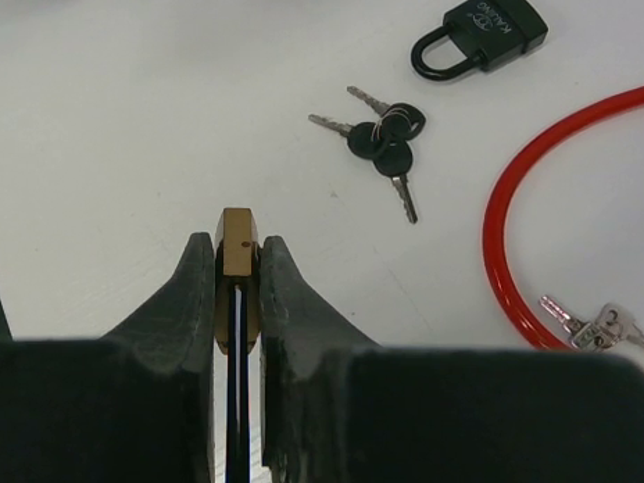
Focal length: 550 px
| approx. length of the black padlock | 87 millimetres |
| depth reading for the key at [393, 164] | 367 millimetres |
